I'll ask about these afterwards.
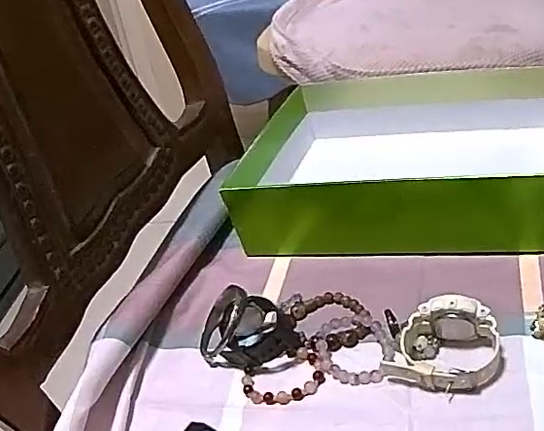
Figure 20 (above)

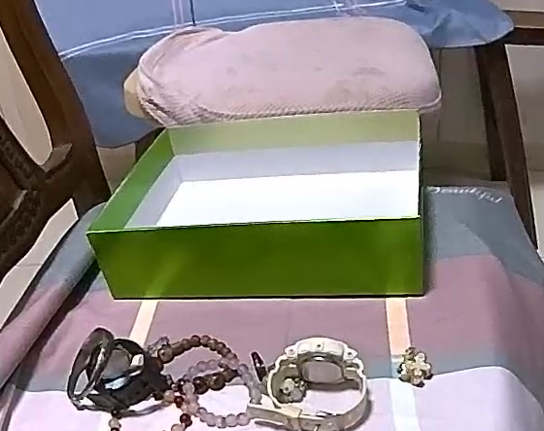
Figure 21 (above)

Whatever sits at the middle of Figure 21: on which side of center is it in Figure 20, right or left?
right

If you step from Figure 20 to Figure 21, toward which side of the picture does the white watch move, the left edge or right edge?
left edge

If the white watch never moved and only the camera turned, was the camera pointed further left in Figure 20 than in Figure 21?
yes

